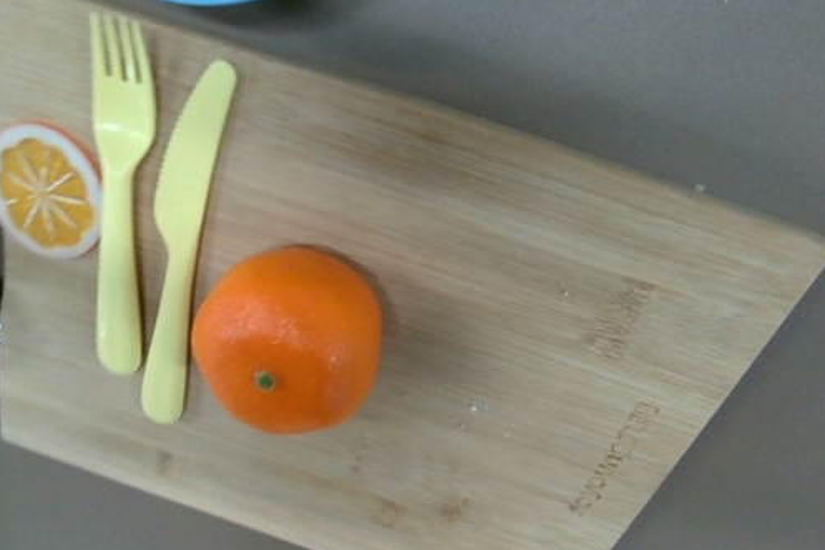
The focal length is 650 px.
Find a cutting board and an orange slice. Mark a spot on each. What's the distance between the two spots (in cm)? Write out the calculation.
Cutting board: at (578, 306), depth: about 26.3 cm
Orange slice: at (37, 173), depth: about 27.6 cm
Difference in the image plane: about 23.5 cm
Depth difference = 27.6 - 26.3 = 1.3 cm
Straight-line distance = sqrt(difference in the image plane^2 + depth difference^2) = sqrt(23.5^2 + 1.3^2) = 23.5 cm
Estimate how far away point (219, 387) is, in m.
0.255
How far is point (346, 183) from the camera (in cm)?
25.7
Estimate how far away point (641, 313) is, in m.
0.259
